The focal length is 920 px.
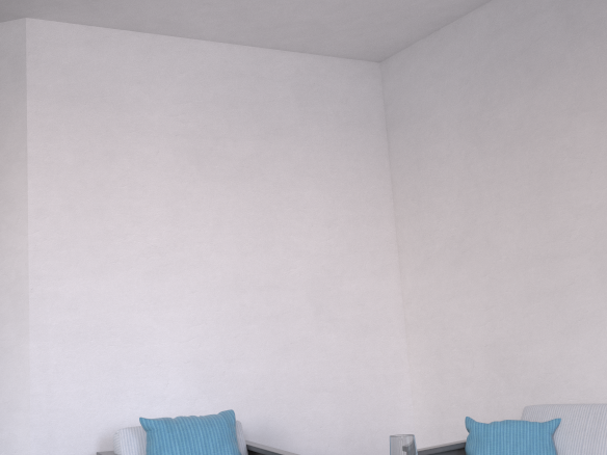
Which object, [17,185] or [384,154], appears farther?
[384,154]

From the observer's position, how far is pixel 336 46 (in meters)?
5.57

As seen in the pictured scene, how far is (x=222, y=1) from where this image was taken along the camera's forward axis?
4.76 metres

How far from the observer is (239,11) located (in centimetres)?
492

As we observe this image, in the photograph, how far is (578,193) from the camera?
4.55m

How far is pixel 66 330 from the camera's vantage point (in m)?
4.57

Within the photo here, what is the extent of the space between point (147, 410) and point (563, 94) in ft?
8.61

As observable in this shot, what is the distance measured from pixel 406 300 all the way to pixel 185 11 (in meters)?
2.17

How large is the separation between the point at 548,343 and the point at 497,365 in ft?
1.26

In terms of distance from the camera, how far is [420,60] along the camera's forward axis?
5.59 m

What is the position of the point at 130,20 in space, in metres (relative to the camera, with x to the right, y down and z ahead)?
(-0.94, -1.12, 4.90)

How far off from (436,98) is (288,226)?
115 centimetres

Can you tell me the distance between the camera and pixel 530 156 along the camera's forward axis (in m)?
4.82

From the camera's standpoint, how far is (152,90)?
505 cm

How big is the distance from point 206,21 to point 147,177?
92 cm

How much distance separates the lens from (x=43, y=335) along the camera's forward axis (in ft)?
14.8

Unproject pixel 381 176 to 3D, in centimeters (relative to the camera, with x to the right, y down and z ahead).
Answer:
(48, -32, 578)

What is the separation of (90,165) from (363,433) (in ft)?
7.13

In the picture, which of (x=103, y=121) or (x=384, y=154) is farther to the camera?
(x=384, y=154)

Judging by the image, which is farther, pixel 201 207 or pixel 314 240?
pixel 314 240

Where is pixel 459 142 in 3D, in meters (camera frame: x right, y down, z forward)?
(0.88, -0.48, 5.27)

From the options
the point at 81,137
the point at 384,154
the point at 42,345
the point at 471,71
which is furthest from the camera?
the point at 384,154

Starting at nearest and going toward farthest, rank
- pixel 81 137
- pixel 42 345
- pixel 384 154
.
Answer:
pixel 42 345, pixel 81 137, pixel 384 154
